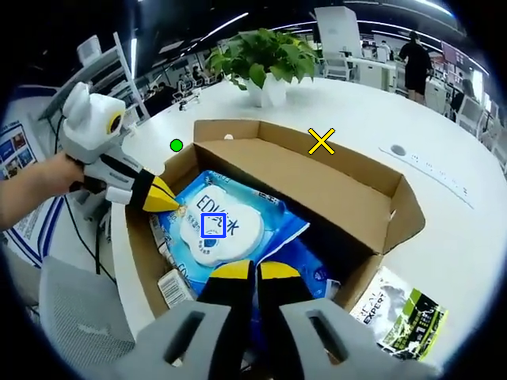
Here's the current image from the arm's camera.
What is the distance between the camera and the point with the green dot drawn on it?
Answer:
20.4 inches.
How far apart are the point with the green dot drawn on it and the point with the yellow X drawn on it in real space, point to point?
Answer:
18.3 inches.
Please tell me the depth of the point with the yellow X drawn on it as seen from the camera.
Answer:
10.0 inches.
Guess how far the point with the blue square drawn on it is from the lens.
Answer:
6.1 inches.
